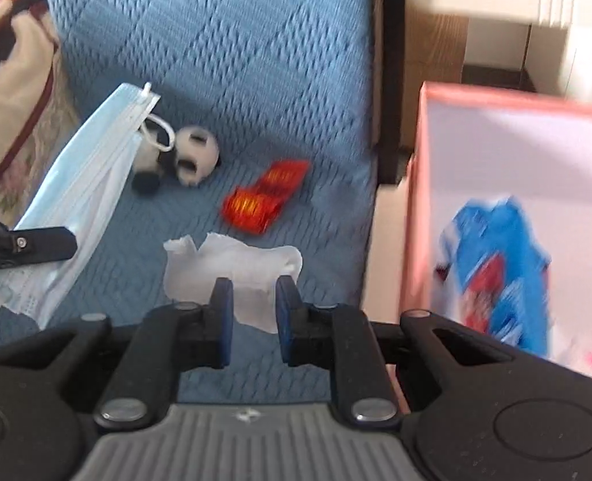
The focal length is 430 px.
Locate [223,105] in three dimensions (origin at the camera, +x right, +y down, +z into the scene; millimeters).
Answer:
(-71, -133, 404)

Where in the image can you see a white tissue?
(237, 269)

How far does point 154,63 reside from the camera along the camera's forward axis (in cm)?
38.5

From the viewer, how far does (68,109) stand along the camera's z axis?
0.432 m

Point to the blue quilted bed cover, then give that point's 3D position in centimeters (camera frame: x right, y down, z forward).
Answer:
[198, 2], at (-8.4, -21.2, 33.0)

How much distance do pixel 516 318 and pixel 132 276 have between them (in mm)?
316

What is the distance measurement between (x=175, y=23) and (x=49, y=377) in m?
0.374

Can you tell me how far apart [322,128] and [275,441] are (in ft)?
1.216

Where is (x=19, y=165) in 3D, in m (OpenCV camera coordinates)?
(-0.299, -0.075, 0.387)

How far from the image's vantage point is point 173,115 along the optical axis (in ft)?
1.397

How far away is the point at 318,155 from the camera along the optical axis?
41.9cm

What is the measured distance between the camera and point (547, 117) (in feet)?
1.070

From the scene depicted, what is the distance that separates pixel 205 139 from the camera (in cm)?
43.1

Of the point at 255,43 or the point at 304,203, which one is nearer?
the point at 255,43

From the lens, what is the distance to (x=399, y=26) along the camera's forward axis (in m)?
0.312

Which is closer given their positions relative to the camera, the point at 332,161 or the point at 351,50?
the point at 351,50

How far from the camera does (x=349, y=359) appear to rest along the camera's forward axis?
0.076 meters

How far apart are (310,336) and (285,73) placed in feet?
1.058

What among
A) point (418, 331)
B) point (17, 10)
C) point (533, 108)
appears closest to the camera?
point (418, 331)
